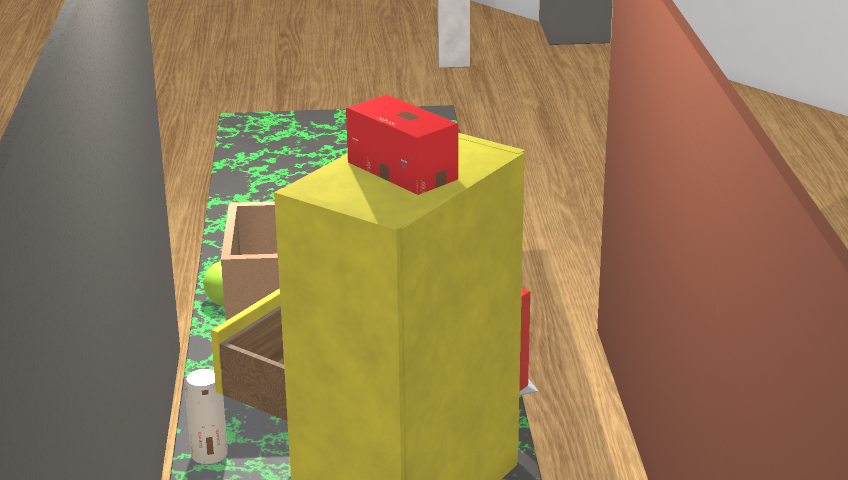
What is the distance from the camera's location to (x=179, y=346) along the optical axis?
3656 mm

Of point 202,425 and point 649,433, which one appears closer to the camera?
point 202,425

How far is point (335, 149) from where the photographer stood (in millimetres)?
3206

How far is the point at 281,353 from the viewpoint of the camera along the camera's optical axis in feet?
7.143

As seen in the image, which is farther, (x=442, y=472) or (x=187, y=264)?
(x=187, y=264)

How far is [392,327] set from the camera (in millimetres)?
1822

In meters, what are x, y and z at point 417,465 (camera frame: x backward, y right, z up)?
(-1.934, -0.008, -0.288)

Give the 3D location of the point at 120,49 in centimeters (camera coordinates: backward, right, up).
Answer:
(-282.8, -56.7, 35.6)

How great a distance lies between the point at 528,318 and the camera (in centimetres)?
230.3

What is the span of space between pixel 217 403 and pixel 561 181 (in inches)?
99.12

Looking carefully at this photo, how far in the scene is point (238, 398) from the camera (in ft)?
6.841

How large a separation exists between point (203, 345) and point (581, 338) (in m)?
1.428

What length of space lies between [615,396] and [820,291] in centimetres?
150.4

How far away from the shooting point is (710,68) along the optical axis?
2.534m

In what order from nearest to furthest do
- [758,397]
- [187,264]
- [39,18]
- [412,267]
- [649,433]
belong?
[412,267]
[758,397]
[649,433]
[187,264]
[39,18]

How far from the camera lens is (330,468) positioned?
1989 mm

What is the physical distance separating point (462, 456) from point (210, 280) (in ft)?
2.336
